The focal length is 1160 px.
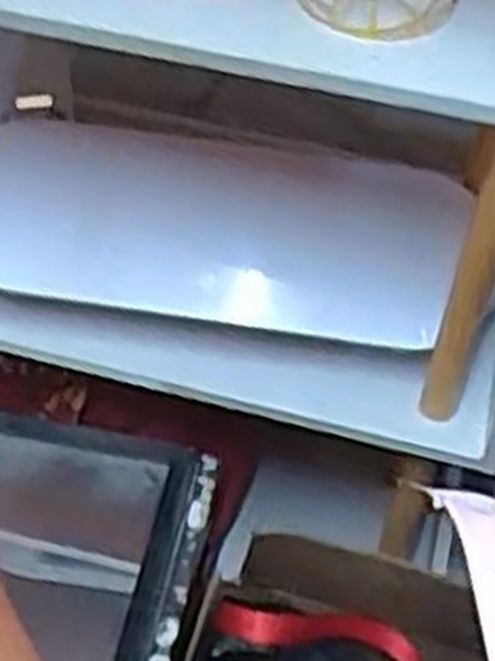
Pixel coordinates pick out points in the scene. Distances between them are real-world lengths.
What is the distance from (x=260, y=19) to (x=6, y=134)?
1.000 ft

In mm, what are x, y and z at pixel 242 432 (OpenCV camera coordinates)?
(-5, 85, 1001)

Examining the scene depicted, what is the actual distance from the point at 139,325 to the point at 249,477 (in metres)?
0.212

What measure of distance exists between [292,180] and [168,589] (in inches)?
12.69

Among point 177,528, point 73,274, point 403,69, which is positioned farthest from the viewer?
point 177,528

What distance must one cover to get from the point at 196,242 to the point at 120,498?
23.8 centimetres

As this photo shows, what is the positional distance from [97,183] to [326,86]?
0.932 ft

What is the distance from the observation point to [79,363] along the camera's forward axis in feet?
2.897

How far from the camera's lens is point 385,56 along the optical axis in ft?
2.129

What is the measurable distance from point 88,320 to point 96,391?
0.153 m

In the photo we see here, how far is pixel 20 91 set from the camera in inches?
37.12

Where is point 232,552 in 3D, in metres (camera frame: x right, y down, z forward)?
(-0.013, 0.189, 1.027)

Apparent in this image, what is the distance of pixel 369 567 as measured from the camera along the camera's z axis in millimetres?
935

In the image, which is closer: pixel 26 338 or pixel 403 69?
pixel 403 69

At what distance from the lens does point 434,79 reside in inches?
25.08

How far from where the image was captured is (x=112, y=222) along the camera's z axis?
2.845 feet

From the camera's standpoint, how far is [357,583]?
962 millimetres

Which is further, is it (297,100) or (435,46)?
(297,100)

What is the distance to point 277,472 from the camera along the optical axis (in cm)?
100.9

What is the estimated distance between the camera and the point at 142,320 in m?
0.862

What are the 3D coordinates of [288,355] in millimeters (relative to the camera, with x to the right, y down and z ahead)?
(29, 18, 853)

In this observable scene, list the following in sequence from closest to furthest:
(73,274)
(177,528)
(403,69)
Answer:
(403,69) < (73,274) < (177,528)
